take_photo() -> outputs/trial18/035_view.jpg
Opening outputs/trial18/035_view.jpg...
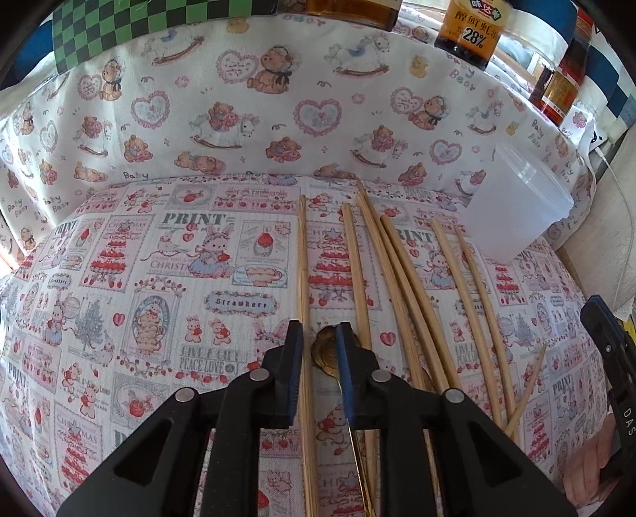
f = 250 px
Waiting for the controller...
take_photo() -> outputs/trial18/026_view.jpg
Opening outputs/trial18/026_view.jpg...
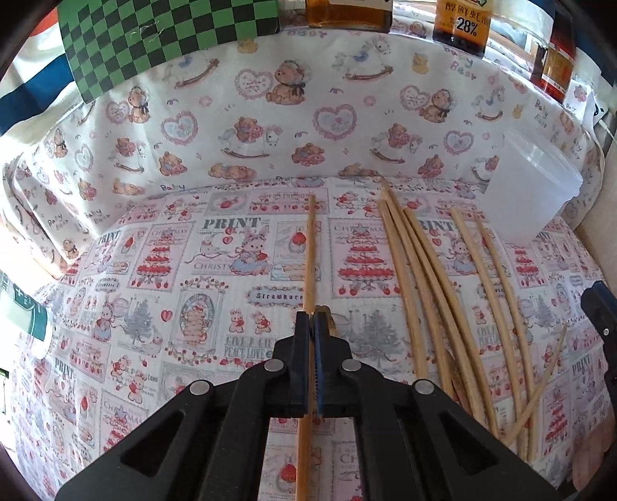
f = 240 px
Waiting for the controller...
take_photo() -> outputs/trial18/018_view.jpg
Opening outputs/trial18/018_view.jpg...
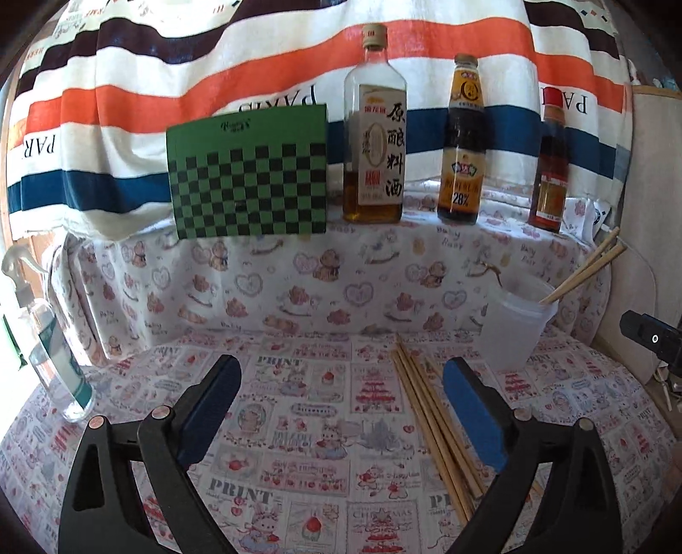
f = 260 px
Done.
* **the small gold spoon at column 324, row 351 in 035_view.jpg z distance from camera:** 13cm
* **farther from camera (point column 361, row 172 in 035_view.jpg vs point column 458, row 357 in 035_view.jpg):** point column 361, row 172 in 035_view.jpg
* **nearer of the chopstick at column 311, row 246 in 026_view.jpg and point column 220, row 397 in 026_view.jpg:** point column 220, row 397 in 026_view.jpg
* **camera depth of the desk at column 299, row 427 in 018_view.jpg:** 21cm
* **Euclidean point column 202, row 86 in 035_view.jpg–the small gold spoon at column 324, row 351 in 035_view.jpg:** 19cm
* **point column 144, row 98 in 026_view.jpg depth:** 13cm
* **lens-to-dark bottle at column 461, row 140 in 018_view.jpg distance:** 27cm
